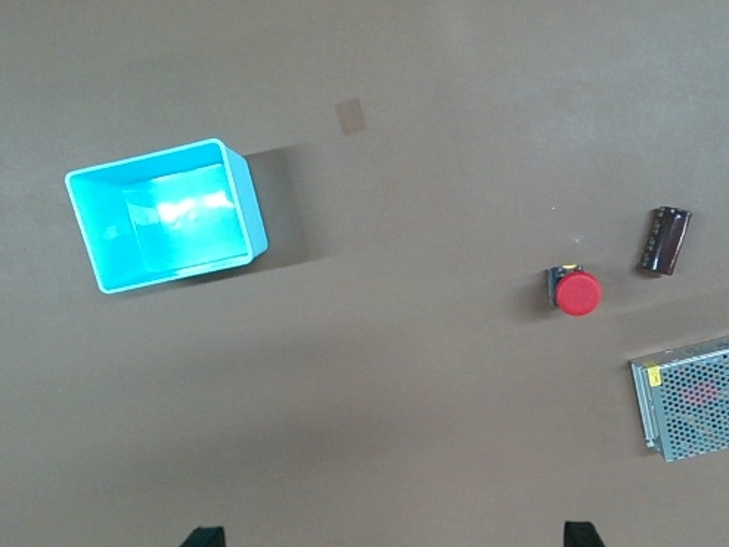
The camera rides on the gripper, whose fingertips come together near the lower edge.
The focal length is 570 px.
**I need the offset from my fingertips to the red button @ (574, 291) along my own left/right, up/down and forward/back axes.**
Right by 13.0 centimetres / up by 6.0 centimetres / forward by 33.3 centimetres.

